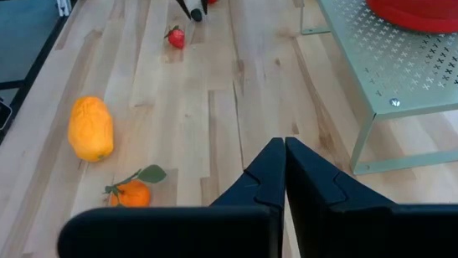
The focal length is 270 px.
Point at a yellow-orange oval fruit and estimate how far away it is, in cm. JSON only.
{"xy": [90, 132], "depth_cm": 36.6}
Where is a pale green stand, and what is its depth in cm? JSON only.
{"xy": [425, 73], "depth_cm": 27.6}
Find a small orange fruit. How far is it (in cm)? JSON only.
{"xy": [135, 194], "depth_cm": 32.3}
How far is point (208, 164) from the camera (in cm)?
37.3
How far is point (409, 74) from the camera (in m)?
0.28
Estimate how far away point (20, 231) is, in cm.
32.9
